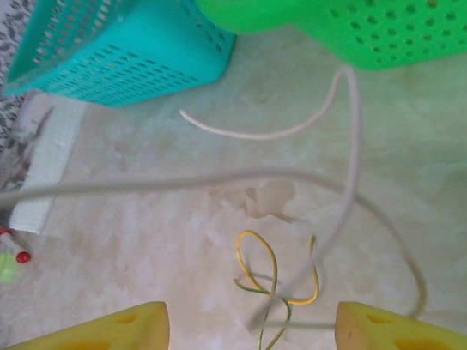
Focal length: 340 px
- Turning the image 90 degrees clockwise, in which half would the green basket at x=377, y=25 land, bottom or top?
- Bottom.
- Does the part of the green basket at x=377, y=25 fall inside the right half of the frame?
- Yes.
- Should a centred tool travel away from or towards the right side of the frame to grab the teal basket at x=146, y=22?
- Away from.
